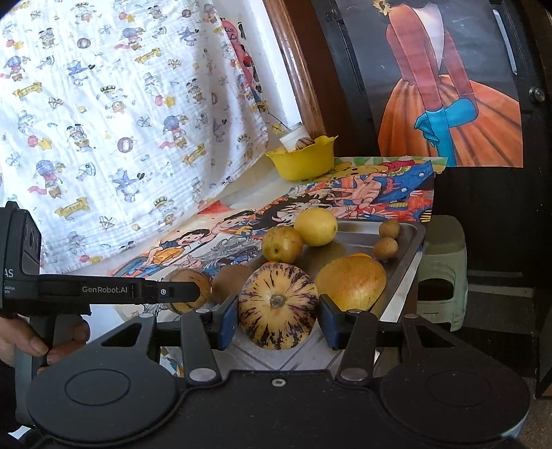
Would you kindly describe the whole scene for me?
A table with a colourful cartoon-patterned cover holds a grey tray of round yellow and brown items, with a yellow bowl further back. A white curtain with cartoon prints hangs on the left, and a painted figure in an orange skirt appears on a dark surface behind, near a pale green stool. In front, a black gripper holds a streaked round item, and a person's hand holds another black gripper on the left.

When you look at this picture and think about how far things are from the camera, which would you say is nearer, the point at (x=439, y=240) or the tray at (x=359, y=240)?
the tray at (x=359, y=240)

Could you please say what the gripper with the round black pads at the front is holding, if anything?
A round yellow item with dark streaks

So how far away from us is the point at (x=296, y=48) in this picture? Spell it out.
sixty-eight centimetres

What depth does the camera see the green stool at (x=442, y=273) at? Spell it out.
seventy-two centimetres

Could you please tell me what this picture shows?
A black gripper with round pads holds a yellow, dark-streaked round item above a tray of other rounded produce-like items, while a second hand-held gripper reaches in from the left.

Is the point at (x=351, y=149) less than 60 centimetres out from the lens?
no

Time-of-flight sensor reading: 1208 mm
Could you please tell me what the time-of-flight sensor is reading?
1208 mm

